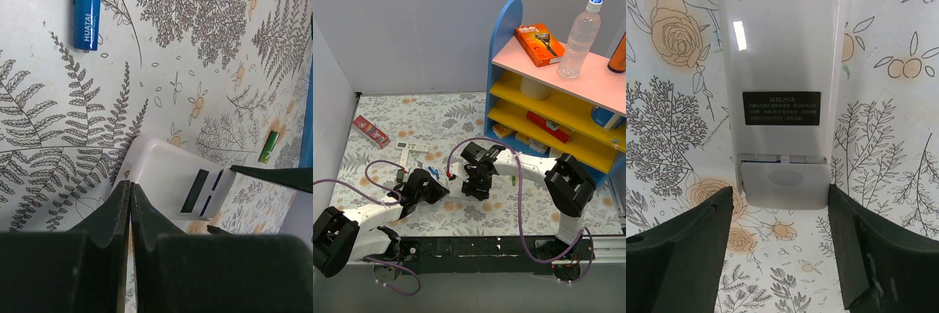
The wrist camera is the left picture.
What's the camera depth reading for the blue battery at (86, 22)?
104 mm

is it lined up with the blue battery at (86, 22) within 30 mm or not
no

